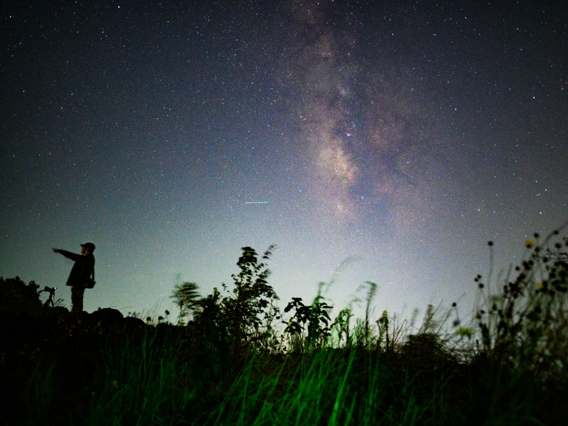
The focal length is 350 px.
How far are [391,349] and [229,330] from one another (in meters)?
3.38

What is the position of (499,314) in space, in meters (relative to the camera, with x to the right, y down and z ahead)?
(1.71, 0.81, 2.76)

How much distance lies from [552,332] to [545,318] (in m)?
0.10

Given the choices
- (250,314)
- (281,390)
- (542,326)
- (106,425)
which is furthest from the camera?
(250,314)

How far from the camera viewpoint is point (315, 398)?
119 inches

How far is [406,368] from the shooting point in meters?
3.47

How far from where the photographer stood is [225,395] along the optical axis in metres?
3.45

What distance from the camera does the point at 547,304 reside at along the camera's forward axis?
88.3 inches

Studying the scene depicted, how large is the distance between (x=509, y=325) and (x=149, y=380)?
331cm

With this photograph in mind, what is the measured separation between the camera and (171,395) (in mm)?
3345

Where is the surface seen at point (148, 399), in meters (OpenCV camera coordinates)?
(-1.29, 1.78, 3.29)

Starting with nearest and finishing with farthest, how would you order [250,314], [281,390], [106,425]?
[106,425] < [281,390] < [250,314]

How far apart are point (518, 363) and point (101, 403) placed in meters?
3.49

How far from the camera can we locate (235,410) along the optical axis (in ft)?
10.6

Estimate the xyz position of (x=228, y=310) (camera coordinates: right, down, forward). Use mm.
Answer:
(-1185, 2085, 7388)

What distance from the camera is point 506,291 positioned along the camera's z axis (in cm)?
279

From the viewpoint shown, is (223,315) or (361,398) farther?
(223,315)

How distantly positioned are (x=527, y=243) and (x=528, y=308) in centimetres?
46

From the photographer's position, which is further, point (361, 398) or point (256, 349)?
point (256, 349)

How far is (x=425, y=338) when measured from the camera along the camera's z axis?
146 inches

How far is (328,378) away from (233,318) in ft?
12.3

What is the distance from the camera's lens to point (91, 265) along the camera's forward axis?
8.60 metres

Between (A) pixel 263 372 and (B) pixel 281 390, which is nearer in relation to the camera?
(B) pixel 281 390
